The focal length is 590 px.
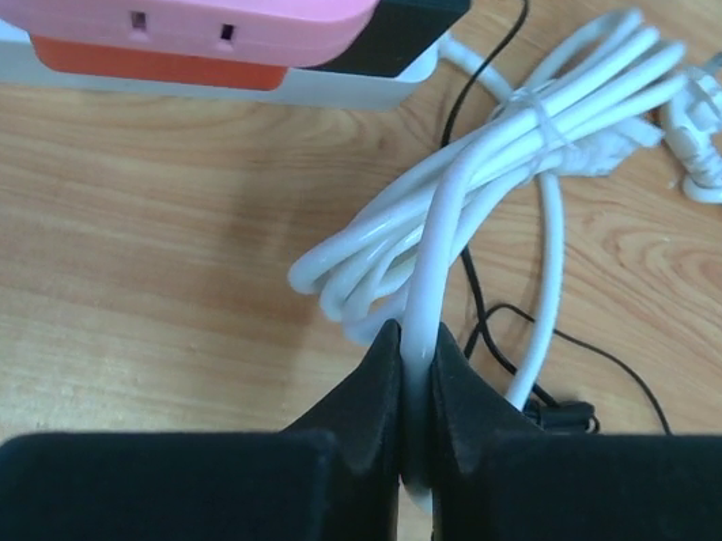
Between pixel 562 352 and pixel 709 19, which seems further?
pixel 709 19

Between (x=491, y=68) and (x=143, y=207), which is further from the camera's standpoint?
(x=491, y=68)

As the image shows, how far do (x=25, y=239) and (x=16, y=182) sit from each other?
1.7 centimetres

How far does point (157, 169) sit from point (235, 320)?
53mm

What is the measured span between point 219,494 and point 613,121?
205 millimetres

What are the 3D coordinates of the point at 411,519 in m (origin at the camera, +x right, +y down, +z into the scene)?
(0.018, 0.088, 0.207)

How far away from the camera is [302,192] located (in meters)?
0.203

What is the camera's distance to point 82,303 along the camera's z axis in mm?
181

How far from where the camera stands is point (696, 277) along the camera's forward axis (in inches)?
9.95

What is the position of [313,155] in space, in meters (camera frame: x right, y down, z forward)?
(-0.016, -0.040, 0.204)

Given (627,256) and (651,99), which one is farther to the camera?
(627,256)

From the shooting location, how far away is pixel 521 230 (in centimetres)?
22.7

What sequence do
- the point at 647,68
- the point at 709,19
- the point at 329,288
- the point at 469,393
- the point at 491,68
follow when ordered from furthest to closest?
the point at 709,19
the point at 491,68
the point at 647,68
the point at 329,288
the point at 469,393

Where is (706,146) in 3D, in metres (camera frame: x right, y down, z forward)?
(0.147, -0.053, 0.235)

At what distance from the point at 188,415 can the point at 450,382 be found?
0.113 m

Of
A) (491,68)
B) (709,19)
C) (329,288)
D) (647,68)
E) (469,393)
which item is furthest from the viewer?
(709,19)

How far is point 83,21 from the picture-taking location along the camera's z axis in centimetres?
9.4

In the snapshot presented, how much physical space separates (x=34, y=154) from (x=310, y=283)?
8.9cm

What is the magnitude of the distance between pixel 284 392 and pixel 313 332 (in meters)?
0.021

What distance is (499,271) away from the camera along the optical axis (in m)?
0.223

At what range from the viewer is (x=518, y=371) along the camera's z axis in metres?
0.214

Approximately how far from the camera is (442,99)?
0.220 meters

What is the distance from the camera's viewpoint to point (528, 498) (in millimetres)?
32
